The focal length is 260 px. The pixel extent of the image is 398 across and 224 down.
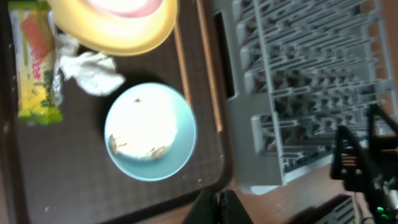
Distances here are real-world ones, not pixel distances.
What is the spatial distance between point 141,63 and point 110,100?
7.0cm

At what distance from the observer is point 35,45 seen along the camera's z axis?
29.8 centimetres

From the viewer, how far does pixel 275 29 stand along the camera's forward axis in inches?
20.39

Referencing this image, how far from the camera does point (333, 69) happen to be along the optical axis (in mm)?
601

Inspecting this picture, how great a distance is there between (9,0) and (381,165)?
494 millimetres

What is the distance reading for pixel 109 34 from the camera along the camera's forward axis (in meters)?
0.351

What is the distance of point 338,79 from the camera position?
0.602 metres

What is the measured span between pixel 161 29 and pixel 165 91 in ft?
0.313

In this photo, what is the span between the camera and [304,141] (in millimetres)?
510

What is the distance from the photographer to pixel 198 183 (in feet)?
1.319

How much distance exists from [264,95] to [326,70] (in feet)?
0.964

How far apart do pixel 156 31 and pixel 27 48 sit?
6.19 inches

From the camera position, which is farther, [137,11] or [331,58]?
[331,58]

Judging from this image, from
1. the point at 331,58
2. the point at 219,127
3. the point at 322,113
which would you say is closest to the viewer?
the point at 219,127

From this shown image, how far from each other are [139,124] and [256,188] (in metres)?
0.219

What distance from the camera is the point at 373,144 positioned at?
0.401 meters

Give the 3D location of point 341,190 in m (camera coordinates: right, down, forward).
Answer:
(0.343, 0.189, 0.601)

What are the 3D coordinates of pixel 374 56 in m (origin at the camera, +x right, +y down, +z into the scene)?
(0.462, -0.148, 0.650)

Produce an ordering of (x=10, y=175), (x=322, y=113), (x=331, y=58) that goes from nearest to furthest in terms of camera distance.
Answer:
(x=10, y=175) < (x=322, y=113) < (x=331, y=58)

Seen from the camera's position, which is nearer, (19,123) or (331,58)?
(19,123)

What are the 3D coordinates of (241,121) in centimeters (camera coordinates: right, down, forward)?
(7.0, 1.6, 42.2)

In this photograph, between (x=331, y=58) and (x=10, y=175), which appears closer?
(x=10, y=175)

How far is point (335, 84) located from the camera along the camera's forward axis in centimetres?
59.4
